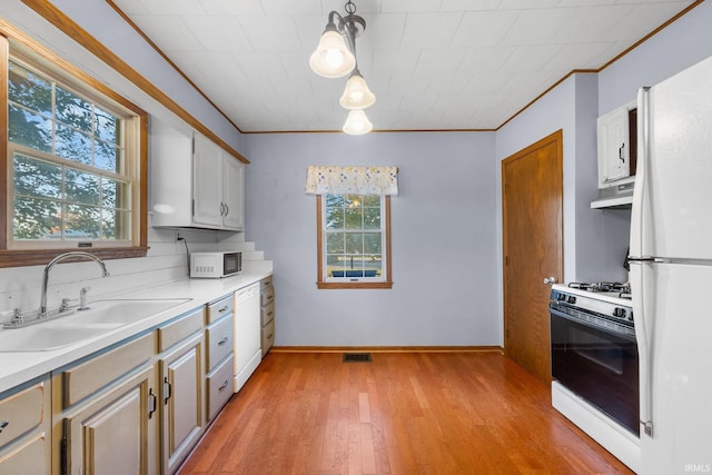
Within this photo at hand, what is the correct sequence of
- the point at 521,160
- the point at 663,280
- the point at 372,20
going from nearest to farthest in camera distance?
1. the point at 663,280
2. the point at 372,20
3. the point at 521,160

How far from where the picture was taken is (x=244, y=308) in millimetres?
2785

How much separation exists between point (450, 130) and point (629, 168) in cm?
200

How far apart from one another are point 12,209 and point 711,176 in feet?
9.51

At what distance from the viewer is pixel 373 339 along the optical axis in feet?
12.2

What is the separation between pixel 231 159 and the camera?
11.0ft

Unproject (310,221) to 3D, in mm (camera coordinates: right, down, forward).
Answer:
(-527, -182, 3754)

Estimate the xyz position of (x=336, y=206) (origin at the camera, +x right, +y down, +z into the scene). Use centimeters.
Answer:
(-23, -37, 383)

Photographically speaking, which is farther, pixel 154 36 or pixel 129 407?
pixel 154 36

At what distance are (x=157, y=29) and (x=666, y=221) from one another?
2822 mm

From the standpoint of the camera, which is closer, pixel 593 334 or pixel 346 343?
pixel 593 334

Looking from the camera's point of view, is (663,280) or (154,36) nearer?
(663,280)

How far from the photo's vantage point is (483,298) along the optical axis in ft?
12.2

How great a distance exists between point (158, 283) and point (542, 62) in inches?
133

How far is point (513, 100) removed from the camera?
299cm

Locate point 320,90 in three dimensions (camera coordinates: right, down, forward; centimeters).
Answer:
(-30, -126, 275)

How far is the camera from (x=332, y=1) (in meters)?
1.73

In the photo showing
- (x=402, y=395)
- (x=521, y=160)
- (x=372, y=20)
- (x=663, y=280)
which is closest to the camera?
(x=663, y=280)

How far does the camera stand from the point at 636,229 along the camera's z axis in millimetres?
1399

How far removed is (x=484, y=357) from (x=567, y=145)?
2.29 metres

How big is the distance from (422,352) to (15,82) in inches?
150

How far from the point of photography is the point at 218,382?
7.54ft

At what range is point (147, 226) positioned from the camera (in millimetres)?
2430
